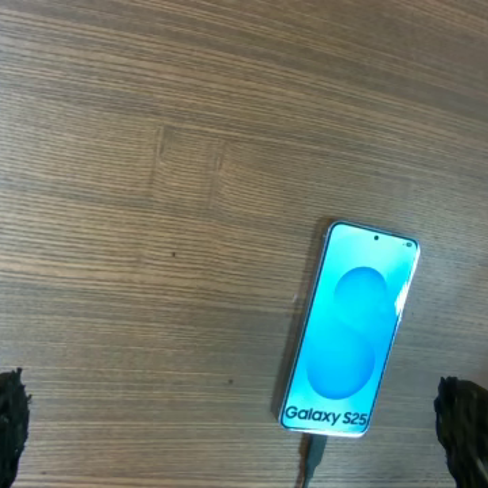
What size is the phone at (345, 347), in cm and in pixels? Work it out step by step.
Real size: about 14.7 cm
Edge pixels: (323, 434), (376, 229)
Size in the image = sqrt((376 - 323)^2 + (434 - 229)^2) = 212 px
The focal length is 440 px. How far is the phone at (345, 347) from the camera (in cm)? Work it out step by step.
Distance from the camera = focal length * real size / size in the image = 440 * 14.7 / 212 = 30.5 cm
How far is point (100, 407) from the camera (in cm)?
27.1
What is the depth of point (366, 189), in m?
0.296
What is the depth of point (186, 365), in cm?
28.1
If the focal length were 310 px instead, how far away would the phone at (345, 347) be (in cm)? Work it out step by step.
Distance from the camera = focal length * real size / size in the image = 310 * 14.7 / 212 = 21.5 cm
